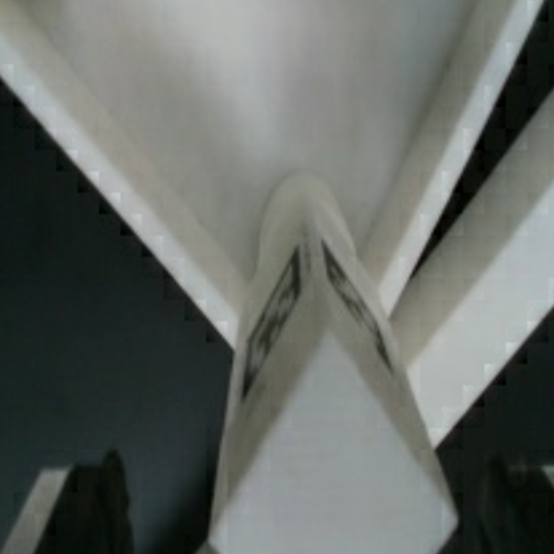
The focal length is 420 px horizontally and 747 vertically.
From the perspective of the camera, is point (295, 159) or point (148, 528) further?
point (148, 528)

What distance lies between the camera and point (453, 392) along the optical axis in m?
0.14

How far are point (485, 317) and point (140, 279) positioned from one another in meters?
0.13

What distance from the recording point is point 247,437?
7.8 centimetres

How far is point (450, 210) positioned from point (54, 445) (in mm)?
173

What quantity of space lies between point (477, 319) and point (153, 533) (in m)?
0.14

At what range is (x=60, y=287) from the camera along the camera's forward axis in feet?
0.56

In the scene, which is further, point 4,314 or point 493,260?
point 4,314

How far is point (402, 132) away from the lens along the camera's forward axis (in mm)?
158

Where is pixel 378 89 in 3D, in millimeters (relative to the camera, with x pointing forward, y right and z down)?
(155, 37, -39)

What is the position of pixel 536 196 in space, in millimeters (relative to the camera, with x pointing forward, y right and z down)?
(136, 83, -14)

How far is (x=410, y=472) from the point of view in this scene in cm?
7.1

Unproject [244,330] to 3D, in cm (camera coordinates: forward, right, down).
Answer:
(12.1, -0.9, 0.9)

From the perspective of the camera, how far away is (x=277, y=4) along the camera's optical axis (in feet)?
0.49

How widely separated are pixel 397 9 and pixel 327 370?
0.11 metres

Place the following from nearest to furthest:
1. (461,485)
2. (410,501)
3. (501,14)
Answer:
(410,501) → (501,14) → (461,485)

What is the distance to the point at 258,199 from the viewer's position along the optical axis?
16.2 cm

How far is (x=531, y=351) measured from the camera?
0.575ft

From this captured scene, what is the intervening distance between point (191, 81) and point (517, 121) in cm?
12.2

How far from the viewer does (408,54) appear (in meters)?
0.15

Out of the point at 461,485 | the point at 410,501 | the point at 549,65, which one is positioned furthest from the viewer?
the point at 461,485

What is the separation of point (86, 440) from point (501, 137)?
18.1 cm

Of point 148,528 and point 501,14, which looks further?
point 148,528
